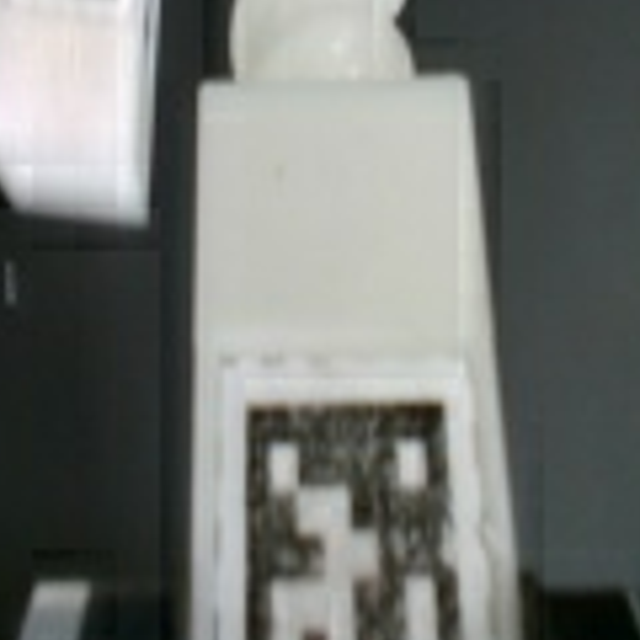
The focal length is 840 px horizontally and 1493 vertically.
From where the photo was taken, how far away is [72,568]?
183 millimetres

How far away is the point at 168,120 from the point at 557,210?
0.094m

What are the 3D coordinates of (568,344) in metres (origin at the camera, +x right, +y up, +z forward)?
(0.059, -0.003, 0.202)

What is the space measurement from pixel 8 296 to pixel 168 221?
0.119 ft

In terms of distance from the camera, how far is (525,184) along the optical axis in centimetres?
20.4

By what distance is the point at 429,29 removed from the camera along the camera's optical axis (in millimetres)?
204

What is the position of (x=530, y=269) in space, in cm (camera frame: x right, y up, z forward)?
(5.0, 0.7, 20.2)

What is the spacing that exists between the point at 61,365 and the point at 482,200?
100 mm

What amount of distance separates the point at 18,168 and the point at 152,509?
0.167ft

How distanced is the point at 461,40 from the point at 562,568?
2.90 inches

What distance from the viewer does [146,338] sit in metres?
0.189

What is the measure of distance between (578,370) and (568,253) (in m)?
0.016

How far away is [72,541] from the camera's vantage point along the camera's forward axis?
0.184 meters

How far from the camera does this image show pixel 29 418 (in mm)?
184

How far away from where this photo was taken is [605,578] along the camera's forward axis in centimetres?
19.9

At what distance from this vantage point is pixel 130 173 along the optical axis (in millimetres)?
170

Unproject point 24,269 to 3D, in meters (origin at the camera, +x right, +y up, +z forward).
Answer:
(-0.066, 0.006, 0.187)

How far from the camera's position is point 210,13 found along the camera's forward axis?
19.7 cm

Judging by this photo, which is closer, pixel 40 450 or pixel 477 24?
pixel 40 450
